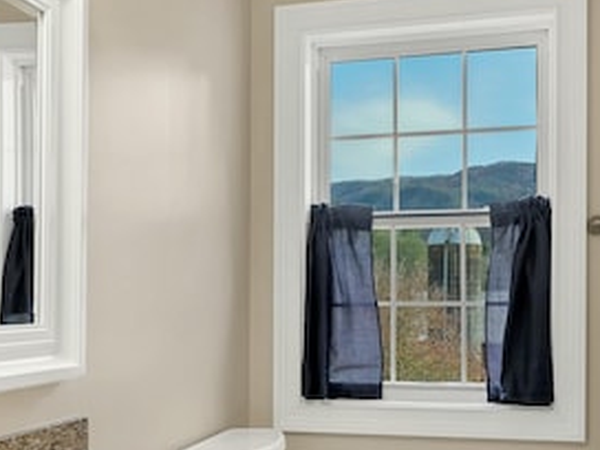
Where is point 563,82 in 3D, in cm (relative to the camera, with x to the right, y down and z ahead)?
(86, -46, 255)

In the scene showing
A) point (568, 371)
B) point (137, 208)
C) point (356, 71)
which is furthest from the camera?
point (356, 71)

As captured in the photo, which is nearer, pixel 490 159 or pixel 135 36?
pixel 135 36

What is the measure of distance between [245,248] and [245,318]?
0.25 m

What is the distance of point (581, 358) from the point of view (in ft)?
8.01

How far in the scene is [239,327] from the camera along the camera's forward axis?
2.70 m

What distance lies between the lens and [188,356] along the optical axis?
2.27m

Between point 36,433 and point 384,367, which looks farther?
point 384,367

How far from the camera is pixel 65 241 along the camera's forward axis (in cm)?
166

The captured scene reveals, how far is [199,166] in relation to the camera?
240cm

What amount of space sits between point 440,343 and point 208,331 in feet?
2.78

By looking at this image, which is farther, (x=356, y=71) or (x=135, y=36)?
(x=356, y=71)

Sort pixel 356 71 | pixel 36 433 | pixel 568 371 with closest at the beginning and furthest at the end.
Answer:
1. pixel 36 433
2. pixel 568 371
3. pixel 356 71

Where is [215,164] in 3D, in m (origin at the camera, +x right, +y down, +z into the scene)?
(-0.27, -0.19, 2.53)

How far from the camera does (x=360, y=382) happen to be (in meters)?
2.67

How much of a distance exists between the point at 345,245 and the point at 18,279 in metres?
1.42

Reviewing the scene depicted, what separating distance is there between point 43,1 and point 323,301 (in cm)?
142

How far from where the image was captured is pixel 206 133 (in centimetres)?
246

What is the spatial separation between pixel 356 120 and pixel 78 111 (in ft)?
4.55

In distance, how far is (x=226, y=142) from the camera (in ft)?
8.64

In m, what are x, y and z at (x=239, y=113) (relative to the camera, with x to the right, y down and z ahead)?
(-0.21, -0.38, 2.76)

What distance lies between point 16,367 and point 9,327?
77 millimetres

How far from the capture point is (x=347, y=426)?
265 centimetres
